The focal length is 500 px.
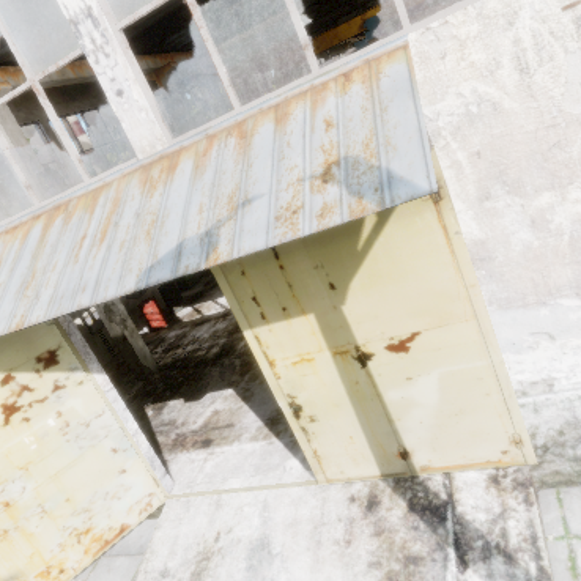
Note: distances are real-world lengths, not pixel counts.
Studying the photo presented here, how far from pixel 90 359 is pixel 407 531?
5.06 metres

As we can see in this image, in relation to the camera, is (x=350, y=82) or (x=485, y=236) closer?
(x=350, y=82)

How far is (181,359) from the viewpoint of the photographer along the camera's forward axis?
13.7 meters

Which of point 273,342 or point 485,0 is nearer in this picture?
point 485,0

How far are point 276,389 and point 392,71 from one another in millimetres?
4109

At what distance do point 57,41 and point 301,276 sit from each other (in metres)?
14.8

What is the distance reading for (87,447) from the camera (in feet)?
24.8

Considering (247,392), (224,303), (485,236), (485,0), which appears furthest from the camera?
(224,303)

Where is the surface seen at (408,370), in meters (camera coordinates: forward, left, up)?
(5.96, -1.38, -0.94)

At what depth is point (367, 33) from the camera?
22.3 meters

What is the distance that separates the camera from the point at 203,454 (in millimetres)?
9129

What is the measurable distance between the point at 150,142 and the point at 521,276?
13.8 ft

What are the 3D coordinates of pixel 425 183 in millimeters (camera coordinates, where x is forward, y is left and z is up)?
(3419, -916, 731)

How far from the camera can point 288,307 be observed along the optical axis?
6026 millimetres

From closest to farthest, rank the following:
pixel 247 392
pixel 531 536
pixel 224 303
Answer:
pixel 531 536 < pixel 247 392 < pixel 224 303

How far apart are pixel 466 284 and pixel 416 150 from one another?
2128mm

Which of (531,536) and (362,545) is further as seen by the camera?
(362,545)

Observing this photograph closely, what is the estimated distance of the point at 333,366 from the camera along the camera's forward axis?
6229 millimetres

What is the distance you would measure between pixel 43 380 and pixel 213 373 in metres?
5.20

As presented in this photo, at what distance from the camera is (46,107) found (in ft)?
19.4

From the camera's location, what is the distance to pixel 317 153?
13.7ft

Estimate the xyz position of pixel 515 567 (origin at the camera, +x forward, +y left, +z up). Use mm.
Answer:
(5329, -2332, -2870)

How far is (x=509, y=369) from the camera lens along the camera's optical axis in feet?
18.4
